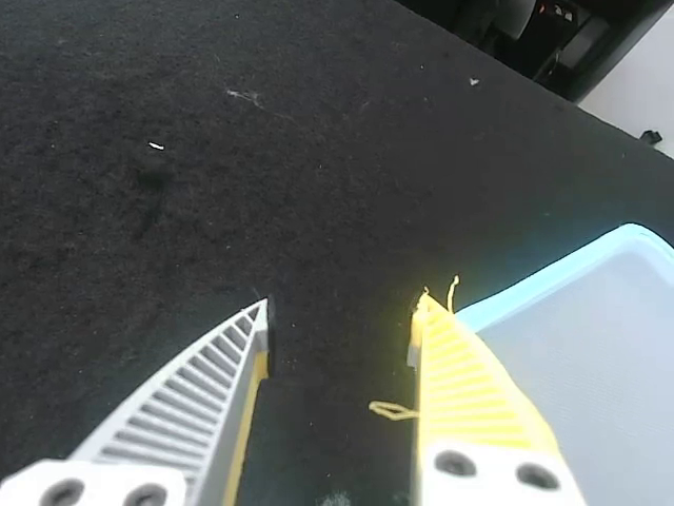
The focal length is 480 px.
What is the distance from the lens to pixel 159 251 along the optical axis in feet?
0.729

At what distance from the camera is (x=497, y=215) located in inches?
11.98

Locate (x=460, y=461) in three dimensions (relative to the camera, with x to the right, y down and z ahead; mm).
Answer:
(22, 35, 79)

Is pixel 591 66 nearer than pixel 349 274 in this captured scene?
No

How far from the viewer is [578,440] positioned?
0.714 ft

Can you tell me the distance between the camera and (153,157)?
0.250m

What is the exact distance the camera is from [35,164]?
9.01 inches

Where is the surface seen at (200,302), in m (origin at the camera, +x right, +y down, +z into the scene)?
(-0.056, 0.025, 0.215)

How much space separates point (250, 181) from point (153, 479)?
20.0 cm

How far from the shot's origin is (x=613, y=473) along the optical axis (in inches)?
8.39

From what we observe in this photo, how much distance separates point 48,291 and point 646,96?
63.26 inches

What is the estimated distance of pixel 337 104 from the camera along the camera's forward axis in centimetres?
31.9

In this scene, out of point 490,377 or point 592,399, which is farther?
point 592,399

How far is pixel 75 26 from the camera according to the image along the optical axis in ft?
0.949

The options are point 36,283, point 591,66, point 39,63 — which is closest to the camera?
point 36,283

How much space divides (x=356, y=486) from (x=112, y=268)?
13.8cm

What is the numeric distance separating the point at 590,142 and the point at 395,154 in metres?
0.185

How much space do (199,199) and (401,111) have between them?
16.4 centimetres

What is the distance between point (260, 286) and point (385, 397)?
0.077 meters

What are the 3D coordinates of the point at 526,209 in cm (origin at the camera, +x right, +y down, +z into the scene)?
(13.1, -2.4, 31.5)

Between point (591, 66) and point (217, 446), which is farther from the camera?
point (591, 66)

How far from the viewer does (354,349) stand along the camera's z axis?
0.225 m

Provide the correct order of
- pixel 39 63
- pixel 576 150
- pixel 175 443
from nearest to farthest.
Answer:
1. pixel 175 443
2. pixel 39 63
3. pixel 576 150
